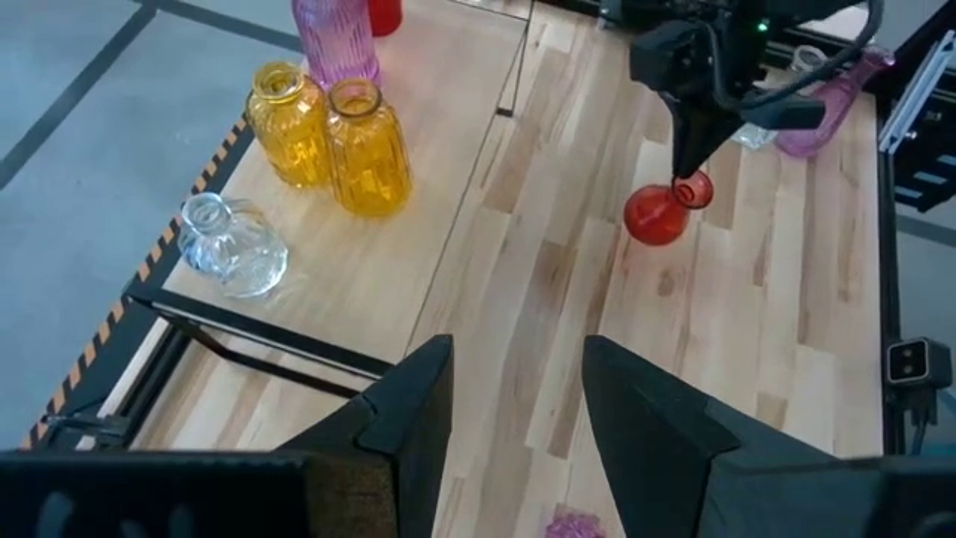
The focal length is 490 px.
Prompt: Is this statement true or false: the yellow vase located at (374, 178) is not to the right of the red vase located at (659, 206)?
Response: true

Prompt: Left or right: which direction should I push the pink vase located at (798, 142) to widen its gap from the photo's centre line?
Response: right

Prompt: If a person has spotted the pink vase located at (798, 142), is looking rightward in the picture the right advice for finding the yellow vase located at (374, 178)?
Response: no

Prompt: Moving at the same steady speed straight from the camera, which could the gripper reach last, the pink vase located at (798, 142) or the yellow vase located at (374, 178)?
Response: the pink vase

